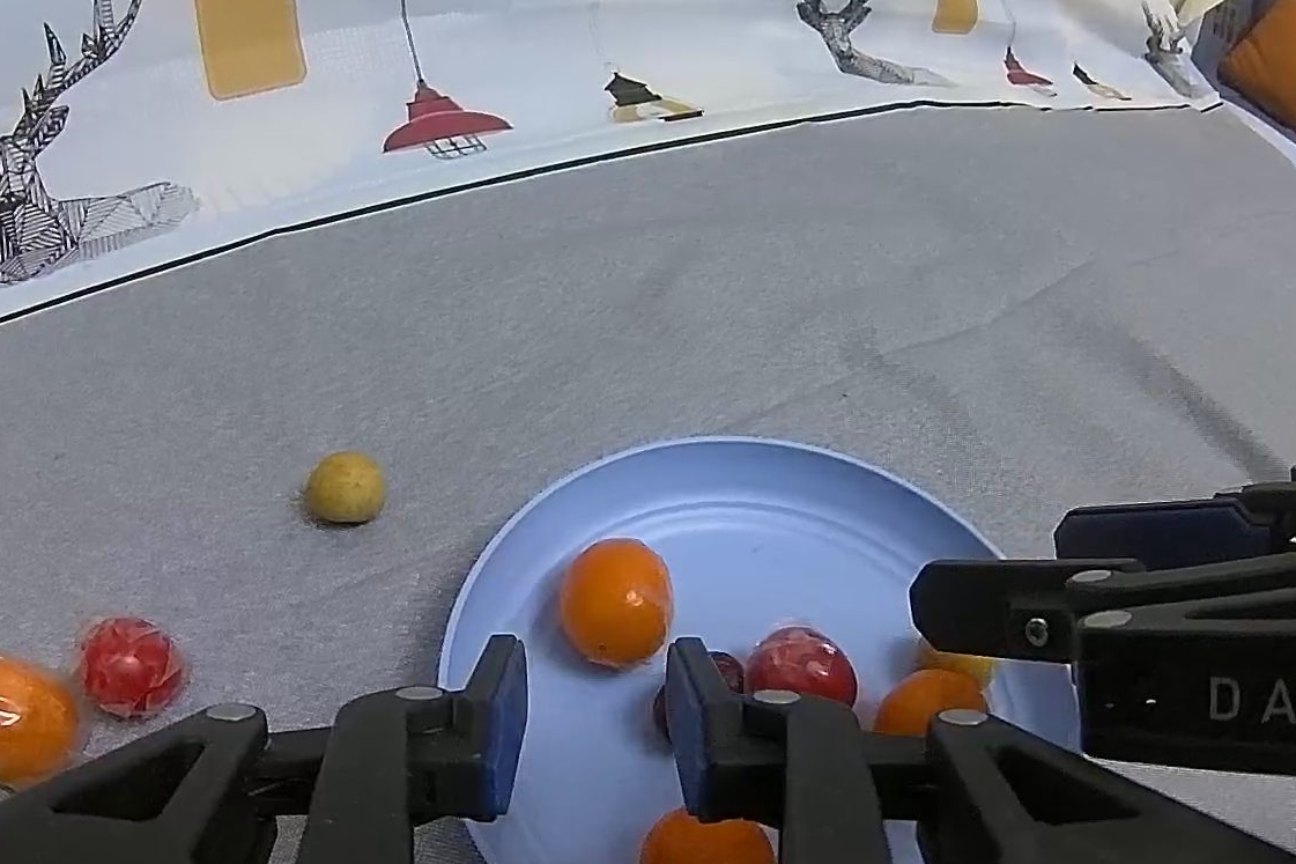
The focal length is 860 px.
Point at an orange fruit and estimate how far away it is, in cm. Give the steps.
Pixel: (615, 586)
Endpoints: (616, 539), (616, 666)
Apparent size = 666 - 539 = 127 px
True size ~ 3.9 cm
Depth = focal length * true size / apparent size = 860 * 3.9 / 127 = 26.4 cm
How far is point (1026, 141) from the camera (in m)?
0.62
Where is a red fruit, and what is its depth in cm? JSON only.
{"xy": [801, 659], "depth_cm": 24.3}
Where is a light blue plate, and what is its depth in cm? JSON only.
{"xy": [770, 534], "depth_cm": 30.4}
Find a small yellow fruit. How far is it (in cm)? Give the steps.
Pixel: (346, 487)
Endpoints: (343, 452), (343, 523)
Apparent size = 523 - 452 = 71 px
True size ~ 2.4 cm
Depth = focal length * true size / apparent size = 860 * 2.4 / 71 = 29.1 cm
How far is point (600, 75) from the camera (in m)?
0.55
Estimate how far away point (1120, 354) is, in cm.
42.0
